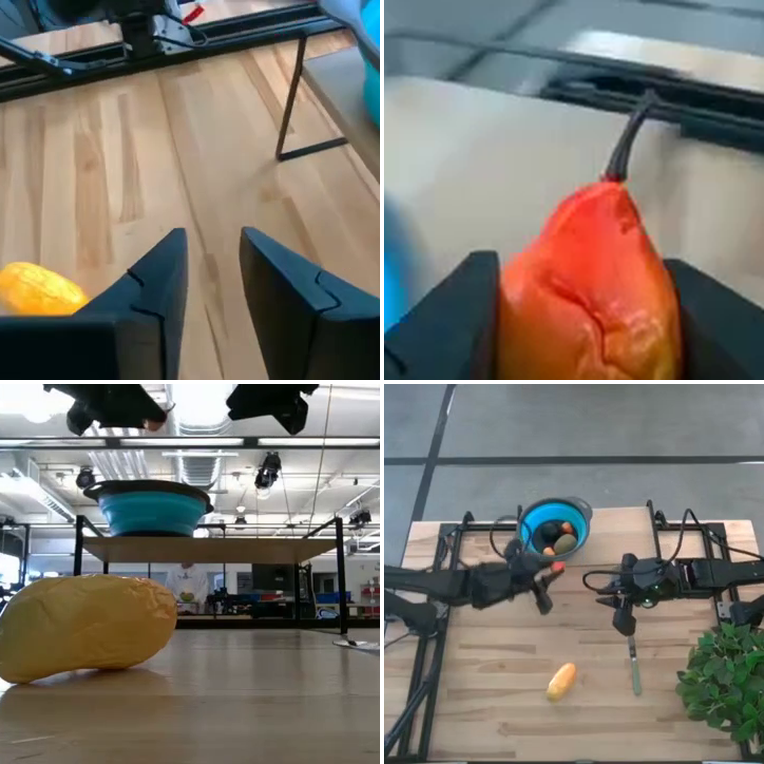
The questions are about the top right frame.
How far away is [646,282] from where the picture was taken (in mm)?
95

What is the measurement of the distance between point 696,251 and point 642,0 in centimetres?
252.1

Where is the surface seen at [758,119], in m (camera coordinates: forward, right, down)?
(0.672, 0.168, -0.065)

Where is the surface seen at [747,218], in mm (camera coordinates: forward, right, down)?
(574, 134, 22)

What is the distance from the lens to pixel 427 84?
0.471 metres

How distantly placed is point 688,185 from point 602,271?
0.525 meters

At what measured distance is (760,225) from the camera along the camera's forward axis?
567mm

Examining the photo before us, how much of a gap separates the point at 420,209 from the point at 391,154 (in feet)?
0.199

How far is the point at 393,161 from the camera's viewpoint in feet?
1.304

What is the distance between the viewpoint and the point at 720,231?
22.17 inches

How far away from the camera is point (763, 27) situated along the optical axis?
8.800ft

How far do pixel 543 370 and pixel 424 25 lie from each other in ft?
9.512

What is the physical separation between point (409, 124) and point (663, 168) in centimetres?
27.0

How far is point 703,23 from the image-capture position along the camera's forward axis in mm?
2729

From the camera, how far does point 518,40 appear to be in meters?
2.689

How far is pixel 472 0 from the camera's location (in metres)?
3.025

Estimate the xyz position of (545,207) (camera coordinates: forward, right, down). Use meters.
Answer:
(0.357, -0.015, 0.009)
